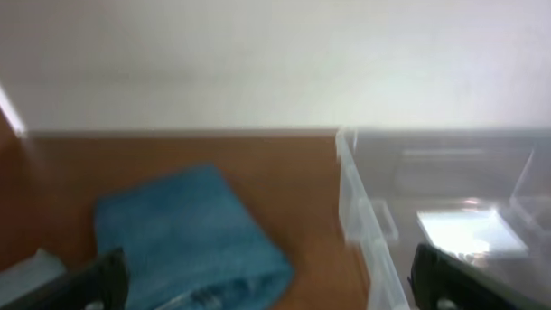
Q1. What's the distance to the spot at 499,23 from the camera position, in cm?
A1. 53.8 cm.

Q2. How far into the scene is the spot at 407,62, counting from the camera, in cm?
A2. 57.8 cm.

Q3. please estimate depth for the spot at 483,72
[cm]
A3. 58.9 cm.

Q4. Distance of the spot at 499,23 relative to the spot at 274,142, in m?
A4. 0.473 m.

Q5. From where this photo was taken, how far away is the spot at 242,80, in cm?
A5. 59.8 cm.

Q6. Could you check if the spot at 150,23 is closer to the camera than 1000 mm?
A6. Yes.

